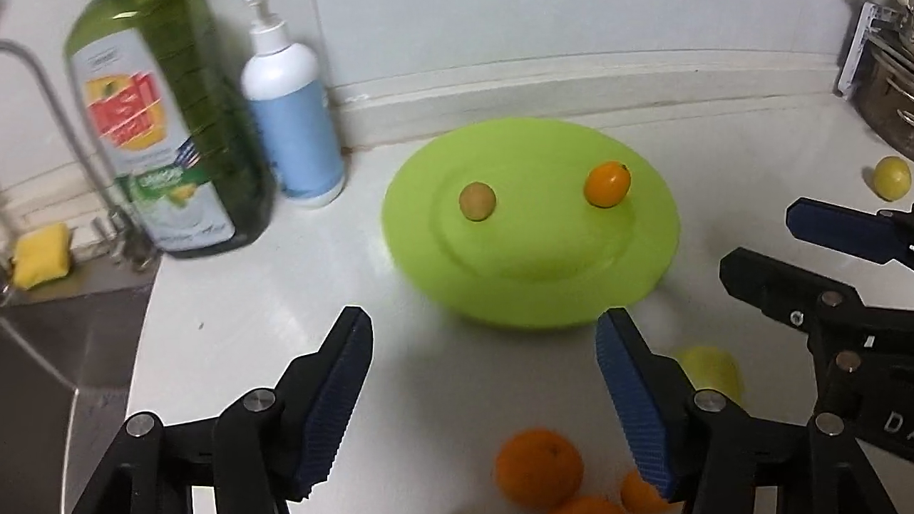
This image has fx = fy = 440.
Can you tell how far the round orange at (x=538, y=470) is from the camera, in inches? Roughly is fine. 7 in
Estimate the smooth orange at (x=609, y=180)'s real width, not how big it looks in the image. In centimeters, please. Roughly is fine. 4 cm
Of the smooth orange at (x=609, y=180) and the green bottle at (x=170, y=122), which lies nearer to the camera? The green bottle
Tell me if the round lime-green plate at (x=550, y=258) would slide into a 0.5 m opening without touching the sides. Yes
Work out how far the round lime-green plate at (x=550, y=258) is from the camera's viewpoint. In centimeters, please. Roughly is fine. 30 cm
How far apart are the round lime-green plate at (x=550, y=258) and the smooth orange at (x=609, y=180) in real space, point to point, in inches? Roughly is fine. 3 in
